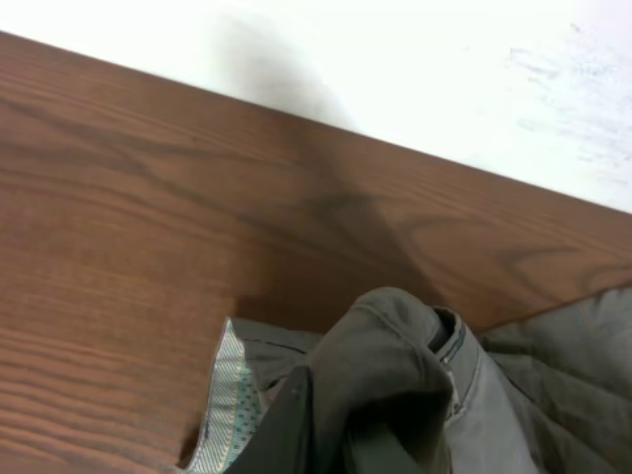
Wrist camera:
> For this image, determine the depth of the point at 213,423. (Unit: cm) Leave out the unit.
32.8
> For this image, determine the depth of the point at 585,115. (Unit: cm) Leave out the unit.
37.9
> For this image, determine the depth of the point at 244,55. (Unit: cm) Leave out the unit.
40.4
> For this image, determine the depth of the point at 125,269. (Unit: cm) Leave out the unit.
37.0
